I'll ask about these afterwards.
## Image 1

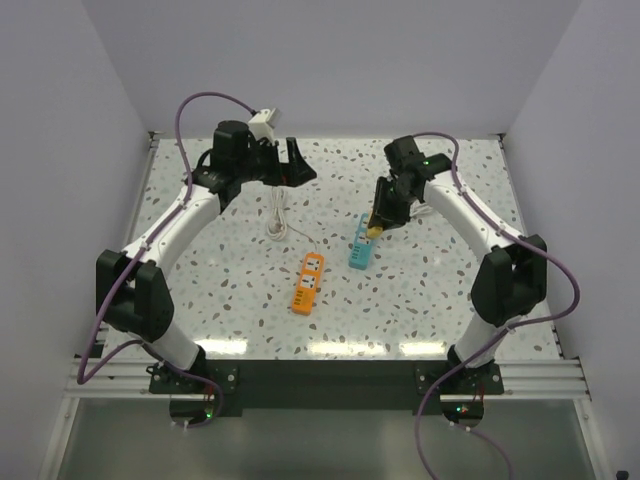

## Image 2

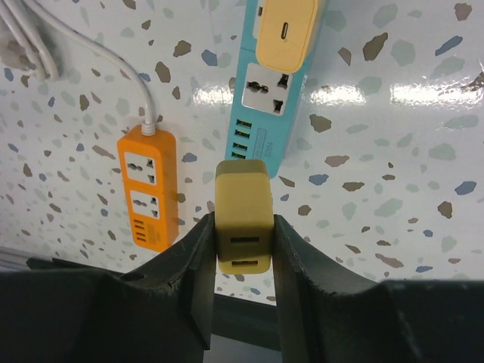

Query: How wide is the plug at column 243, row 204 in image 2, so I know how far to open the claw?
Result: 0.025 metres.
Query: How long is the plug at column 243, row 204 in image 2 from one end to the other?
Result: 0.056 metres.
